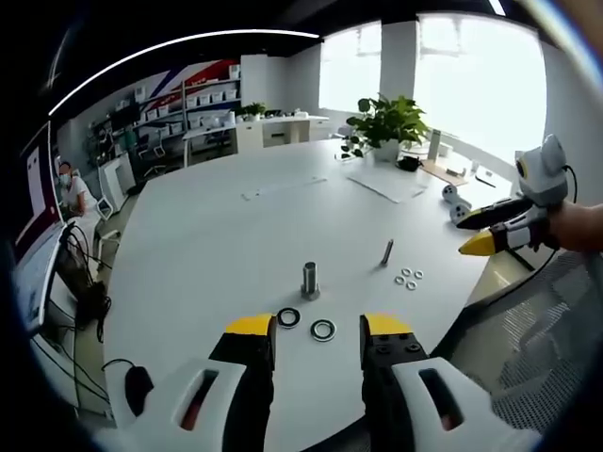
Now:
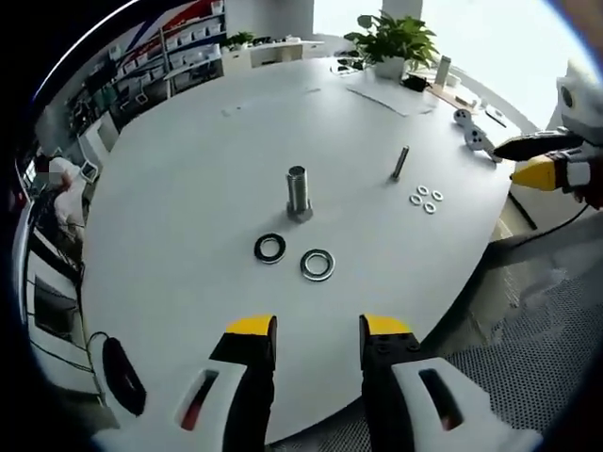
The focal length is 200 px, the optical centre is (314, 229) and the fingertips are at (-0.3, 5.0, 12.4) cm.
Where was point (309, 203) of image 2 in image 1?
[317, 286]
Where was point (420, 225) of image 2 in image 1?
[403, 300]
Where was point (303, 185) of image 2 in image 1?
[314, 275]
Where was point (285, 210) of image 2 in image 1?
[299, 290]
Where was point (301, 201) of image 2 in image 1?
[312, 286]
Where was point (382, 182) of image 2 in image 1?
[374, 267]
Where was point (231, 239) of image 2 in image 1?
[250, 307]
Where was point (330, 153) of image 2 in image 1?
[333, 245]
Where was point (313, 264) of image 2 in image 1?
[320, 330]
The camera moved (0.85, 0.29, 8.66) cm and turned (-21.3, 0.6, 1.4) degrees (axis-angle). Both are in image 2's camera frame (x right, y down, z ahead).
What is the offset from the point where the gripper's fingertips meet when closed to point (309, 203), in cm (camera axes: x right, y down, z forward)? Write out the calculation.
Match in image 1: (317, 286)
Lens distortion: small
With the camera's turn undone = (317, 286) rotated by (21.3, -0.6, -1.4) degrees = (315, 210)
Parallax in y = 210 - 203 = 7 px, too small to triangulate
Depth ~ 23.8 cm
Right of the camera = (x - centre x) * depth / focal length = (309 - 314) * 23.8 / 200 = -0.6 cm
Down from the camera = (y - centre y) * depth / focal length = (203 - 229) * 23.8 / 200 = -3.1 cm
Offset = (right, down, depth) - fingertips = (-0.6, -3.1, 23.8) - (-0.3, 5.0, 12.4) = (-0.3, -8.1, 11.4) cm
Between the fingers? no
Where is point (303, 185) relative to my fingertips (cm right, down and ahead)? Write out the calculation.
Match in image 1: (314, 275)
Lens distortion: too large to triangulate
Depth ~ 20.1 cm
Right of the camera = (x - centre x) * depth / focal length = (303 - 314) * 20.1 / 200 = -1.1 cm
Down from the camera = (y - centre y) * depth / focal length = (185 - 229) * 20.1 / 200 = -4.4 cm
Offset = (right, down, depth) - fingertips = (-1.1, -4.4, 20.1) - (-0.3, 5.0, 12.4) = (-0.8, -9.4, 7.7) cm
Between the fingers? no
